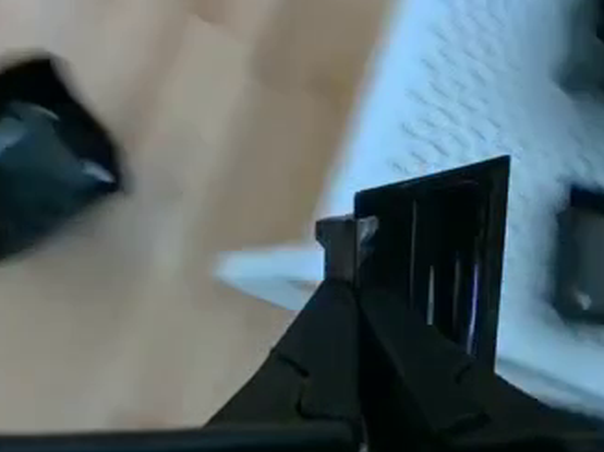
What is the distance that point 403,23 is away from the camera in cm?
25.0

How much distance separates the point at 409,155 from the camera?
24.4 cm

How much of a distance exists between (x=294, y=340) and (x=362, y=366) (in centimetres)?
1.2

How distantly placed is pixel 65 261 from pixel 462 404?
0.307 meters

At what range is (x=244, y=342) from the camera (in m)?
0.370

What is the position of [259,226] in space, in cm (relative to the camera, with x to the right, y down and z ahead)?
(-2.7, 0.0, 38.0)

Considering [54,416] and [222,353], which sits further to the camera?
[222,353]

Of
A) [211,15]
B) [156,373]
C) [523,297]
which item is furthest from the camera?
[211,15]

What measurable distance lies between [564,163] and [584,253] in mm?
44

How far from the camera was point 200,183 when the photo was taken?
36.6cm

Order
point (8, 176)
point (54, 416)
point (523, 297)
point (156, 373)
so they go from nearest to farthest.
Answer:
point (523, 297) → point (8, 176) → point (54, 416) → point (156, 373)

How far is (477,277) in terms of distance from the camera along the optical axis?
0.131 m

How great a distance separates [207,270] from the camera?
1.196ft

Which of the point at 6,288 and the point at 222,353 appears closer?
the point at 6,288

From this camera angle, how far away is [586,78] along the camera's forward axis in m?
0.280

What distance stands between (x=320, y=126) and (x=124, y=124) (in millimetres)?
128

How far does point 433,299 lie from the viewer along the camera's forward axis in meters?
0.126

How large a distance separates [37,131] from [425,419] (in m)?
0.298

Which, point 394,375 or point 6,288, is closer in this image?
point 394,375

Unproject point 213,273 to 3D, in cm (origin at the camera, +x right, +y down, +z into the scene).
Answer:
(-5.4, 2.9, 36.5)

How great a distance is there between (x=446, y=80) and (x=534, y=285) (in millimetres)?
98

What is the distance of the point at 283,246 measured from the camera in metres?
0.385

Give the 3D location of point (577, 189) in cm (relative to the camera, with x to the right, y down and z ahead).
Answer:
(12.7, -1.7, 27.3)
